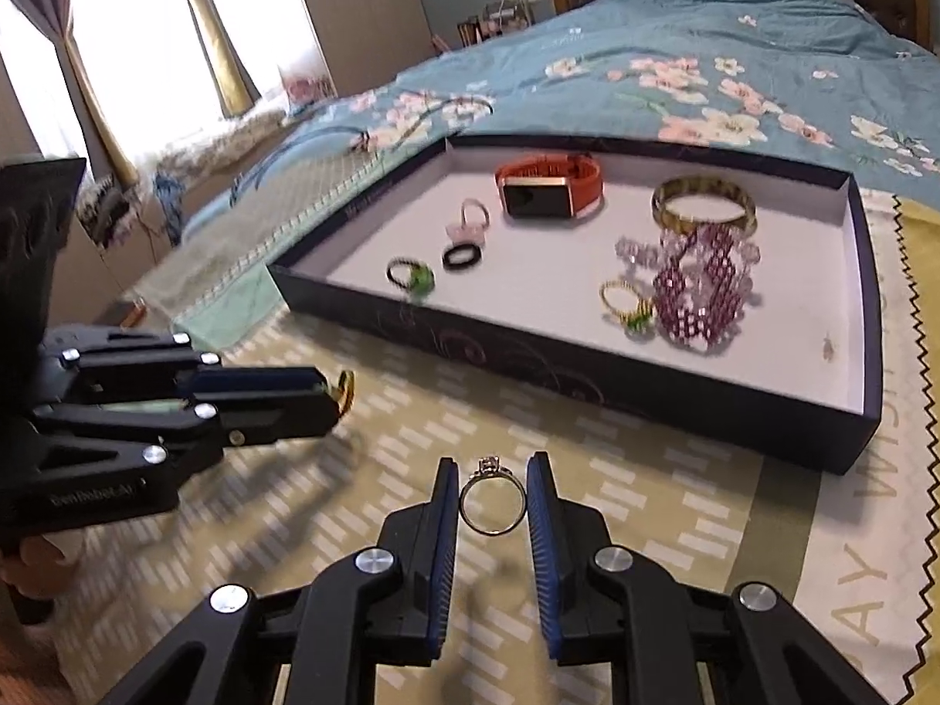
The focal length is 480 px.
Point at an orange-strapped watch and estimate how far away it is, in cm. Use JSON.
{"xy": [548, 184], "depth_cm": 25.6}
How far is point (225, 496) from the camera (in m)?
0.180
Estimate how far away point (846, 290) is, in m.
0.180
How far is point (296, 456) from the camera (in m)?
0.189
